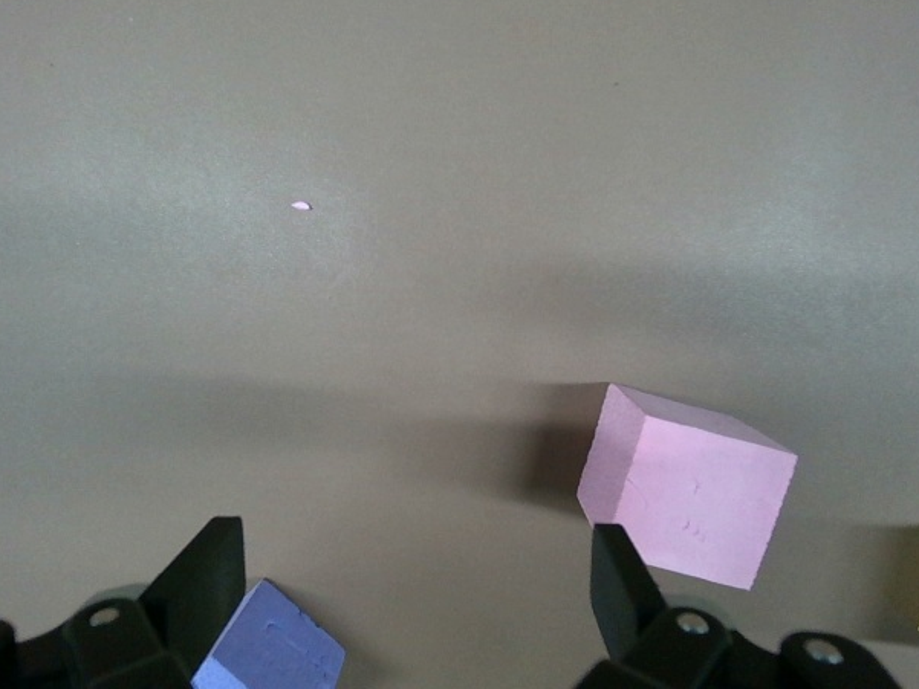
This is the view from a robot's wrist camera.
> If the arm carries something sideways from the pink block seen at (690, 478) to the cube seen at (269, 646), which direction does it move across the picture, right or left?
Left.
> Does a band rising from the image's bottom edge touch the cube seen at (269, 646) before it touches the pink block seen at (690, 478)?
Yes.
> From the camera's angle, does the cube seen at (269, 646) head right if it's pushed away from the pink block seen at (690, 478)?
No.
